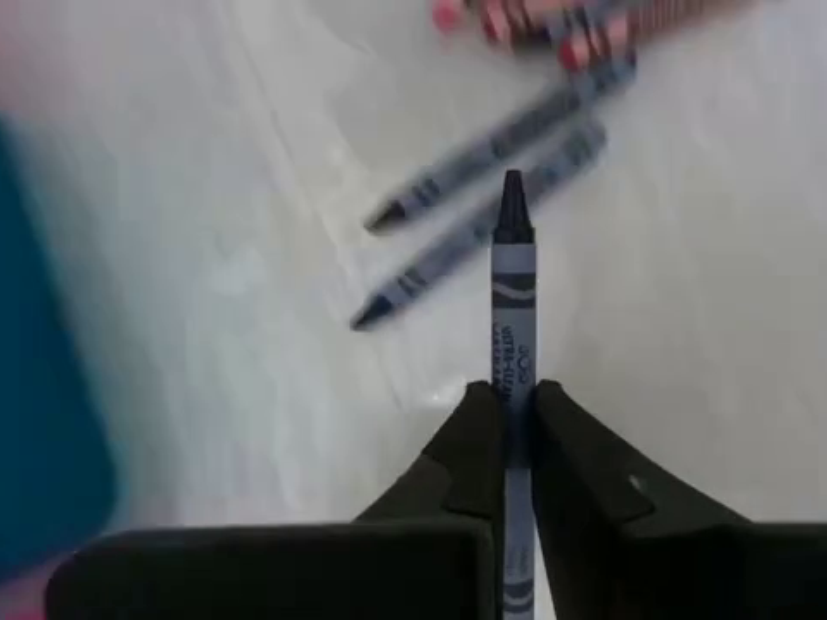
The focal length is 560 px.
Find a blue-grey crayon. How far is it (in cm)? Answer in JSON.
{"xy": [600, 83], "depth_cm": 17.7}
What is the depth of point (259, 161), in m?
0.199
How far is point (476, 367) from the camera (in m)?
0.176
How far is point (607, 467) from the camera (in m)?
0.071
